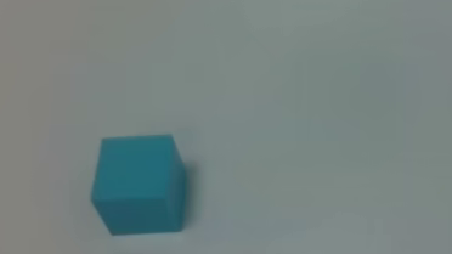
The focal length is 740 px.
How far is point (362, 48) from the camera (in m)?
0.499
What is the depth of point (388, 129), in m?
0.453
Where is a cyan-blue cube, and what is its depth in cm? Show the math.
Position in the image: (140, 184)
Endpoints: (137, 136), (140, 234)
Size in pixels = √((140 - 137)² + (234 - 136)²) = 98 px
Real size ≈ 5.5 cm
Distance = focal length × real size / size in pixels = 740 × 5.5 / 98 = 41.5 cm
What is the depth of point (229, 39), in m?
0.513
